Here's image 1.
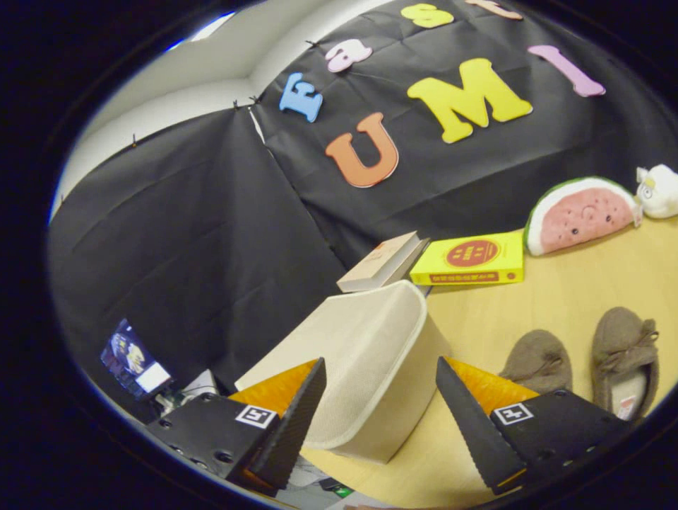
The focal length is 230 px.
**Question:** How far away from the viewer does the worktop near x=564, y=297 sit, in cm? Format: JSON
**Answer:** {"value_cm": 22.7}

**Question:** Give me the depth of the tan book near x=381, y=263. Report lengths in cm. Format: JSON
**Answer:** {"value_cm": 59.8}

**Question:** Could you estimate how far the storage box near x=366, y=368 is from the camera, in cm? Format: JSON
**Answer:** {"value_cm": 18.2}

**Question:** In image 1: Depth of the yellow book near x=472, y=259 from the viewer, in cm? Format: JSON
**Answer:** {"value_cm": 44.7}

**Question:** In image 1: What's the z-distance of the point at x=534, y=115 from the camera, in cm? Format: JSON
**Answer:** {"value_cm": 37.0}

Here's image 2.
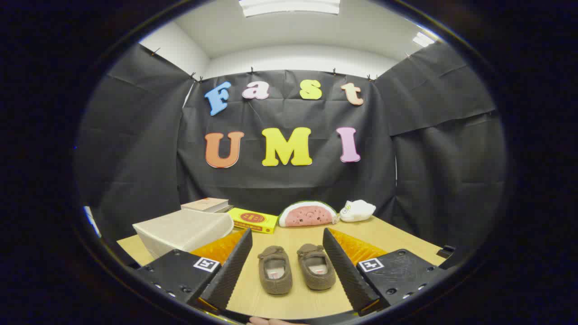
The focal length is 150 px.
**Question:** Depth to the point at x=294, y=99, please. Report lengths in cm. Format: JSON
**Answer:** {"value_cm": 108.8}

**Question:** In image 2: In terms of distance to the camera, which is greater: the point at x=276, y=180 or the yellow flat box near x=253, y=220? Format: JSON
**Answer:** {"value": "point at x=276, y=180"}

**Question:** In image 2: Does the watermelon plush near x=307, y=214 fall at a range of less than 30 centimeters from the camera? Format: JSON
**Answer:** {"value": false}

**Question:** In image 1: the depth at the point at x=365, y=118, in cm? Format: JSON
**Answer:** {"value_cm": 77.6}

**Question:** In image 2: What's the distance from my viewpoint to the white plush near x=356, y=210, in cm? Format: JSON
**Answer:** {"value_cm": 67.2}

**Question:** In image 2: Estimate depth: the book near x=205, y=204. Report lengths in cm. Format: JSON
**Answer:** {"value_cm": 65.8}

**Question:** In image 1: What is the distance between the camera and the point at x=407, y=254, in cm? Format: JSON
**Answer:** {"value_cm": 65.2}

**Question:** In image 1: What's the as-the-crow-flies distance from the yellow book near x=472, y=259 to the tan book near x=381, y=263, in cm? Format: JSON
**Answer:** {"value_cm": 23.7}

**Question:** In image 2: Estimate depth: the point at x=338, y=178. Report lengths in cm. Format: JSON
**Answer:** {"value_cm": 102.3}

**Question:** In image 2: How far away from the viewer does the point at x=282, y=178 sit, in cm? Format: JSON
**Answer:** {"value_cm": 101.9}

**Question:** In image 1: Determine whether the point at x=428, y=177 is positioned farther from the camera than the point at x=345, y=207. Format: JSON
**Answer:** {"value": false}

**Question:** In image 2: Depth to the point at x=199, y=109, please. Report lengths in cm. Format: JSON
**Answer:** {"value_cm": 106.0}

